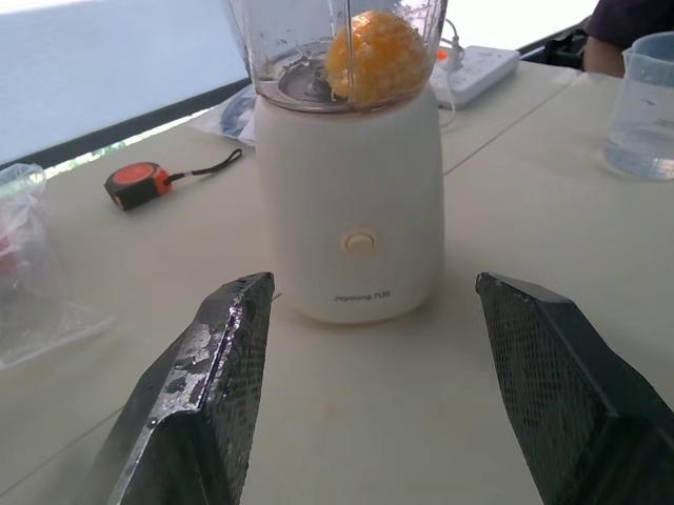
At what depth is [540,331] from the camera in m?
0.07

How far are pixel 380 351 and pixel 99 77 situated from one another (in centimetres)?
67.6

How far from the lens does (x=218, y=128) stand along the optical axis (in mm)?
558

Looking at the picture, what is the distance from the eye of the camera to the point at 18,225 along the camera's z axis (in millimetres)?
353

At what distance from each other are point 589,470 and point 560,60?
1.07 m

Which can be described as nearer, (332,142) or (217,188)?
(332,142)

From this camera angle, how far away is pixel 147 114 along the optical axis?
745mm

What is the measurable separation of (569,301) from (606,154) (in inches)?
17.58

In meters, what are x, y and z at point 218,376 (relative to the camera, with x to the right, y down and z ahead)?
(-0.017, 0.018, 0.062)

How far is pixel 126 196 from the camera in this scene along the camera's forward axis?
0.45 m

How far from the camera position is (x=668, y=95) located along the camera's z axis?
36.0 cm

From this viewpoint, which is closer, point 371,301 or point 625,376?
point 625,376

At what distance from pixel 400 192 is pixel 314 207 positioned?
5.3cm

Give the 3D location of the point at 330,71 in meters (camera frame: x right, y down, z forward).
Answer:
(-0.002, -0.096, 0.216)

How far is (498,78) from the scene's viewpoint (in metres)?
0.57

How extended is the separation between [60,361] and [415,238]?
0.907 feet

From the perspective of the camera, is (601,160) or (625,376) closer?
(625,376)

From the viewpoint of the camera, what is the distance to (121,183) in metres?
0.46

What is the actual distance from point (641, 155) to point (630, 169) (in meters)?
0.02

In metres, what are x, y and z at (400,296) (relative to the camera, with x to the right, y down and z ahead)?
(0.046, 0.029, 0.292)

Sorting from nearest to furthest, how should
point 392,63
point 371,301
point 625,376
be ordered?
1. point 625,376
2. point 392,63
3. point 371,301

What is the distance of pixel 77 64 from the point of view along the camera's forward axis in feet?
2.13

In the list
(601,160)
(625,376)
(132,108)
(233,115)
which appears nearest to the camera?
(625,376)
